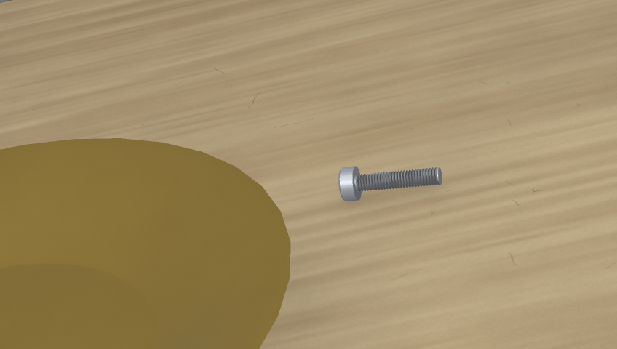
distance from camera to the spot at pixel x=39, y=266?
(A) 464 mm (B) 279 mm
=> A
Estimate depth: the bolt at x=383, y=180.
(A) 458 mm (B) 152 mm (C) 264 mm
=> A
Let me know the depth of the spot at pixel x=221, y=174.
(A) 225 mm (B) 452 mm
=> B
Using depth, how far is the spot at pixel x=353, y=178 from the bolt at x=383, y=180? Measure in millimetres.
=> 8 mm
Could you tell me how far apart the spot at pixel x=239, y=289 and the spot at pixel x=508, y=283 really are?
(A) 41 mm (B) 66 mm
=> B
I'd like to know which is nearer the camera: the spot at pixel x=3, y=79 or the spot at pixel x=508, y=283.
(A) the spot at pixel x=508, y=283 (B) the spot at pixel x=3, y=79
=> A
